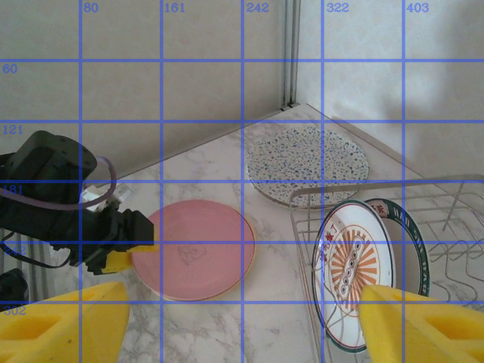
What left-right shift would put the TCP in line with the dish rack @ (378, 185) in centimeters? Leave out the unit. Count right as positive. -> 20.9
